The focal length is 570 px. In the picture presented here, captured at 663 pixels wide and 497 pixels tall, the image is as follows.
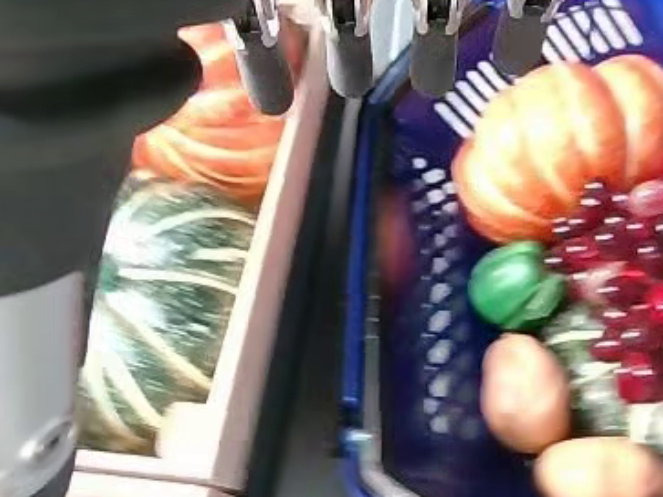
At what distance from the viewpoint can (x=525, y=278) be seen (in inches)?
19.54

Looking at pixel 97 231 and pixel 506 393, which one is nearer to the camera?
pixel 97 231

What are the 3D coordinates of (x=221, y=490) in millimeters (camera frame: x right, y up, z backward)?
(-64, -144, -361)

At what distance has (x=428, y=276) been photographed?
20.54 inches

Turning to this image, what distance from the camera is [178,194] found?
0.48 m

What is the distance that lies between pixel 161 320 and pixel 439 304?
232mm

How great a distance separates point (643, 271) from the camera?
1.228ft

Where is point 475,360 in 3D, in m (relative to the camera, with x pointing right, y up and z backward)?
(0.127, -0.099, -0.503)

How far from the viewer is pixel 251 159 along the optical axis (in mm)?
510

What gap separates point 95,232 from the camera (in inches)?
2.77

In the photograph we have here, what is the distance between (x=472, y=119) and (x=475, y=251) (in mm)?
135

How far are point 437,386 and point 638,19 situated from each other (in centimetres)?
35.8

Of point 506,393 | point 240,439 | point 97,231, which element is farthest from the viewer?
point 506,393

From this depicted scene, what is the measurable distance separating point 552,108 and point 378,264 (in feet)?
0.61

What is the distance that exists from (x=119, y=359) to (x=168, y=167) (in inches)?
6.59

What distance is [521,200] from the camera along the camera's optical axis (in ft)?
1.58

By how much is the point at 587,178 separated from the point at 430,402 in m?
0.22

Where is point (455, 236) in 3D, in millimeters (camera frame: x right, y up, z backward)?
(122, 12, -559)

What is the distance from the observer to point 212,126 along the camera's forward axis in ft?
1.62

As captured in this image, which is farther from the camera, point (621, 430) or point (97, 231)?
point (621, 430)

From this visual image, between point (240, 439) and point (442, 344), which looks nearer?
point (240, 439)

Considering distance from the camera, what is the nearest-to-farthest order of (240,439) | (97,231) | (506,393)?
(97,231)
(240,439)
(506,393)

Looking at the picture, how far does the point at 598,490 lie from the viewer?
0.41 m
